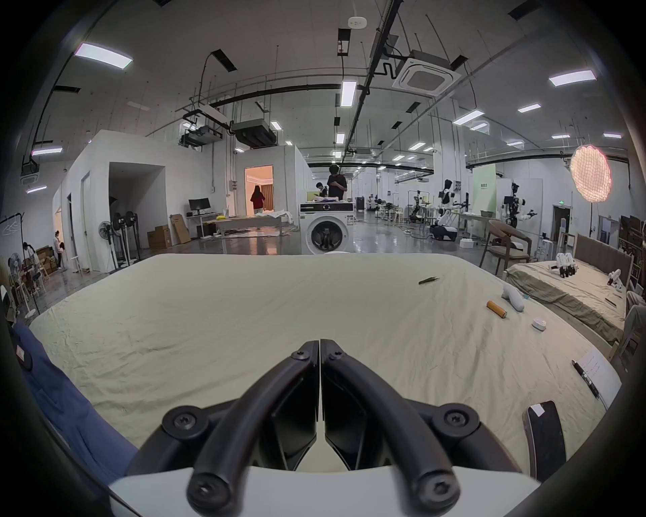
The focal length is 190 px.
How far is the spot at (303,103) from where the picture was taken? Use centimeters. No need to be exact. It's about 615 centimeters away.
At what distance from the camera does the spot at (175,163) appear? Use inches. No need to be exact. The spot at (175,163) sits about 163 inches away.
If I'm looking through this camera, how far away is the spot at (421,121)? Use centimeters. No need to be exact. I'd say 582 centimeters.
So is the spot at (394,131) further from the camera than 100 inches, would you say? yes
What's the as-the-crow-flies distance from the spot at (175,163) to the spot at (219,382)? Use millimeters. Around 6555 millimeters.
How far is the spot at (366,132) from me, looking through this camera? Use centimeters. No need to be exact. The depth is 732 centimeters.
